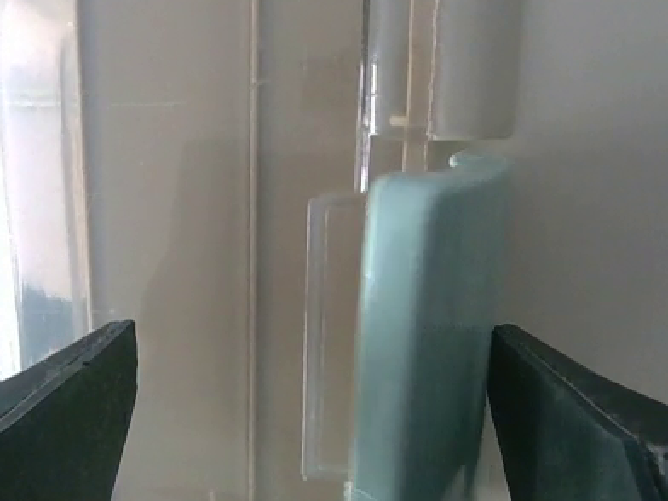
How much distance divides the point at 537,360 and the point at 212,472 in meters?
0.110

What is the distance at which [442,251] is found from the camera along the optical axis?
0.362 ft

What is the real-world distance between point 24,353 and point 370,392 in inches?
4.54

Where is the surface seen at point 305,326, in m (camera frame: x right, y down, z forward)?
(-0.007, 0.020, 0.173)

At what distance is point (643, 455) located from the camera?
78 mm

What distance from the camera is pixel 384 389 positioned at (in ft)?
0.354

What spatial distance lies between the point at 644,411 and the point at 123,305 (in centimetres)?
13.1

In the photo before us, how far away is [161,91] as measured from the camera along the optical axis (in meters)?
0.167

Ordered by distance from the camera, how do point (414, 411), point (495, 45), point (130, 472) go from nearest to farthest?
1. point (414, 411)
2. point (495, 45)
3. point (130, 472)

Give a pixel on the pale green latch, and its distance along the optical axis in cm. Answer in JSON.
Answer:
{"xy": [421, 418], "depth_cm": 11.1}

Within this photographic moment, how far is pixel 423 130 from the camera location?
14.3cm

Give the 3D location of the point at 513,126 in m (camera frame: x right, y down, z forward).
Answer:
(0.038, -0.026, 0.144)

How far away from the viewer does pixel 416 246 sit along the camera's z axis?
10.6cm

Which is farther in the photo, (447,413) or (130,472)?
(130,472)

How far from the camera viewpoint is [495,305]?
0.142m

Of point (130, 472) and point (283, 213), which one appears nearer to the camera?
point (283, 213)

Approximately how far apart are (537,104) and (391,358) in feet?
0.229

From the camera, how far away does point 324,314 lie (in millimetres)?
168
